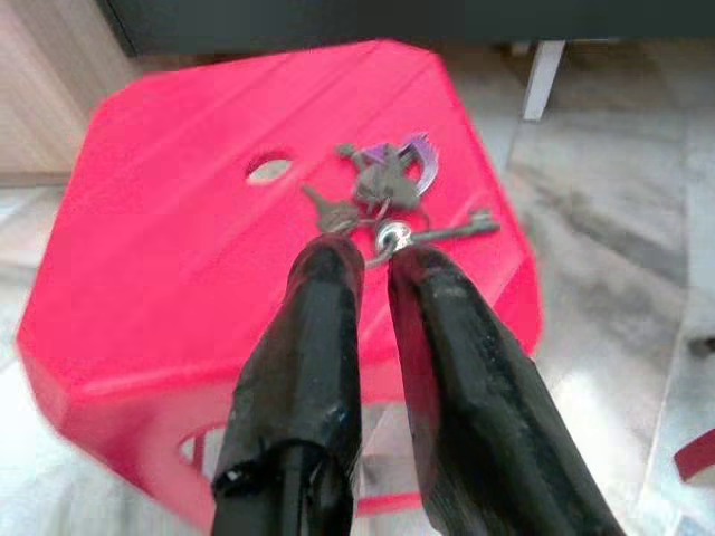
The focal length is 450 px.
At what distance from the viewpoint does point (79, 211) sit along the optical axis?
27.0cm

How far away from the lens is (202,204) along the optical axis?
26.1 centimetres

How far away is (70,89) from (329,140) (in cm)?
63.3

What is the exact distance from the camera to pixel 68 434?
21.6cm

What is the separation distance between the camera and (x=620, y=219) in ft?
2.589

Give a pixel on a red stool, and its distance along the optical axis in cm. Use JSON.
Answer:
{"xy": [202, 257], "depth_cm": 23.6}

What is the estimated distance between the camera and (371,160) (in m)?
0.264

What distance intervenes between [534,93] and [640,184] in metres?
0.270

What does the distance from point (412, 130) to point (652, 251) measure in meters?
0.666

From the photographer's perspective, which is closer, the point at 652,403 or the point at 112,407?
the point at 112,407

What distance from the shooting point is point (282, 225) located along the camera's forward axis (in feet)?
0.799

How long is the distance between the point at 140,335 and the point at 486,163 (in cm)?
20.7

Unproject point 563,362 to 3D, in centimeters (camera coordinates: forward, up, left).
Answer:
(64.6, -15.2, -31.4)

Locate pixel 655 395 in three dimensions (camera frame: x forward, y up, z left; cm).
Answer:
(60.5, -19.0, -42.2)

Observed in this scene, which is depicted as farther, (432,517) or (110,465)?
(110,465)

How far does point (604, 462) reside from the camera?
56.4 cm

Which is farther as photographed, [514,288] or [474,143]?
[474,143]

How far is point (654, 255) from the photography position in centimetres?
73.9
